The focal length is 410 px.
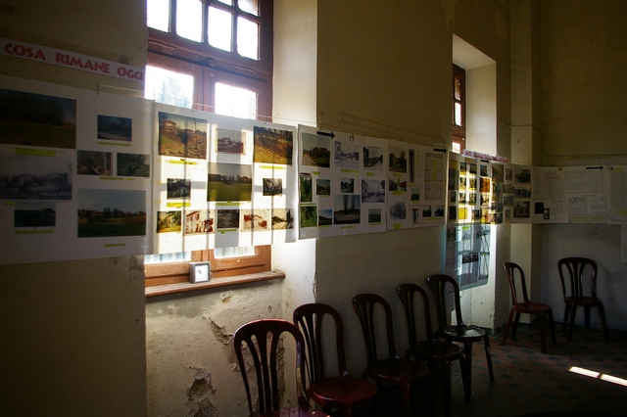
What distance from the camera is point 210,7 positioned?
2.75 meters

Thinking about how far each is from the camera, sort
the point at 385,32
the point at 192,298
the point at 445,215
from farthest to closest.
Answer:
the point at 445,215, the point at 385,32, the point at 192,298

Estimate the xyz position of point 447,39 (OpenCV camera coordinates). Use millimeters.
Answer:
(1407, -1778, 4277)

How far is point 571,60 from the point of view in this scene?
5.68m

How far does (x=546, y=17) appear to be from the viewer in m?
5.86

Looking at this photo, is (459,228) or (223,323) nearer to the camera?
(223,323)

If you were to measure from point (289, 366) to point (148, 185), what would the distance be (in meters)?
1.68

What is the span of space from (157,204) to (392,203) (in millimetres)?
2080

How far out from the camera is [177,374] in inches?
94.5

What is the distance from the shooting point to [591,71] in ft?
18.2

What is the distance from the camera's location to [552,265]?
5770 millimetres

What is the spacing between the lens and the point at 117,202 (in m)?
1.96

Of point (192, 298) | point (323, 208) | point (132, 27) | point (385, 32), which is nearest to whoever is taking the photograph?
point (132, 27)

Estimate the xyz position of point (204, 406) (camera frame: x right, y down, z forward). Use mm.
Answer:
(-679, 1234, 2529)

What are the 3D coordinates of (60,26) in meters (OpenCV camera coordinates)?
(-1.12, -0.81, 1.80)

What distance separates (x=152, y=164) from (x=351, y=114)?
165 cm

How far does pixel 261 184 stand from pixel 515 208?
13.6ft

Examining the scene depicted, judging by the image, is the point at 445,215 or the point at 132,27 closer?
the point at 132,27

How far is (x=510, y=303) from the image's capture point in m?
5.52

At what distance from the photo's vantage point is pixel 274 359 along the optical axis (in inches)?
92.7

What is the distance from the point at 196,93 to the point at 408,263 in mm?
2376

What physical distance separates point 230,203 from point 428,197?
225 centimetres

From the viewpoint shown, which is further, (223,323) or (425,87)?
(425,87)
